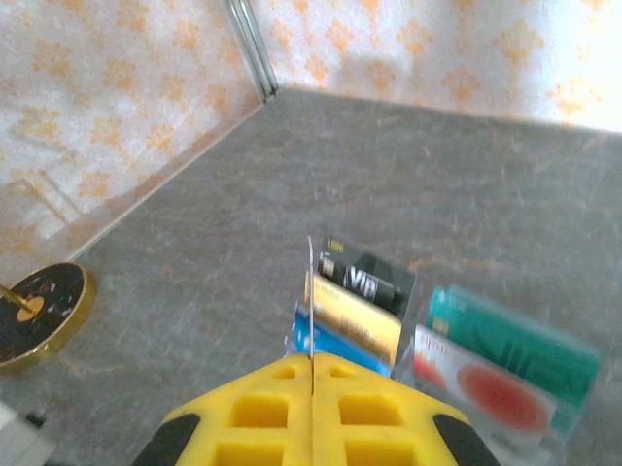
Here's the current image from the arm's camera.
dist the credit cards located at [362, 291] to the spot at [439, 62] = 40.8 cm
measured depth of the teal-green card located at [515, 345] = 22.1 cm
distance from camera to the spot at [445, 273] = 38.4 cm
